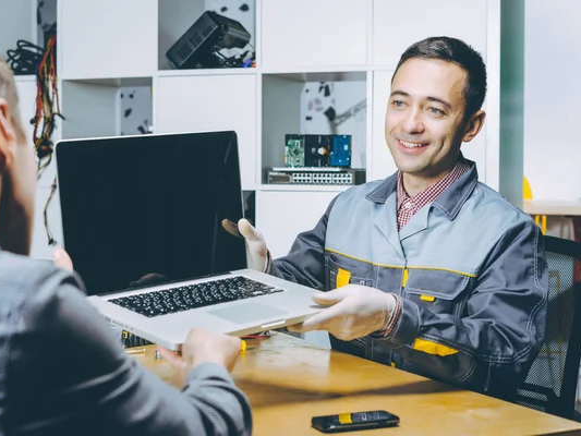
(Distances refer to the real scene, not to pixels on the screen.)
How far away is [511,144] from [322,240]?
116cm

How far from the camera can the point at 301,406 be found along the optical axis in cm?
116

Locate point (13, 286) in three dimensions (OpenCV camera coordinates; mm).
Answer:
(-218, 54, 596)

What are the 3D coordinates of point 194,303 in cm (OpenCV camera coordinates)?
(-16, 15, 130)

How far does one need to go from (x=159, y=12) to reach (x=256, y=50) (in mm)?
425

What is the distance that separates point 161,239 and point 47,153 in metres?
1.57

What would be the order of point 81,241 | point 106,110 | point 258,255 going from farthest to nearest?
point 106,110 > point 258,255 > point 81,241

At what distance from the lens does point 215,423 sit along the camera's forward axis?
0.78 meters

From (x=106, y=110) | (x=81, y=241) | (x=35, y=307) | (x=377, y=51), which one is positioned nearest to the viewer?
(x=35, y=307)

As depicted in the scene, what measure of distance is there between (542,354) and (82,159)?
3.27ft

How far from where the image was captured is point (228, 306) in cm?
128

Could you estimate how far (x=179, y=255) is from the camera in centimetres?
145

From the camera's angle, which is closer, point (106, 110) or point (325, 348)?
point (325, 348)

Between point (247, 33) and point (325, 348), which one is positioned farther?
point (247, 33)

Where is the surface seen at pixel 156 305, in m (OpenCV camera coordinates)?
(-0.23, 0.15, 1.29)

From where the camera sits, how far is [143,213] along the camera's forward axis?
141 centimetres

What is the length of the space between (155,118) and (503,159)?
123 centimetres

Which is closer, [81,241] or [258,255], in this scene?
[81,241]

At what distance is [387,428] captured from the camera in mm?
1069

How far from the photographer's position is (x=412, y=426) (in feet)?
3.54

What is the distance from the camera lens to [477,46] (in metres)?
2.41

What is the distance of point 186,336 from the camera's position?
3.47 ft

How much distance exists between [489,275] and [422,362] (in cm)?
26
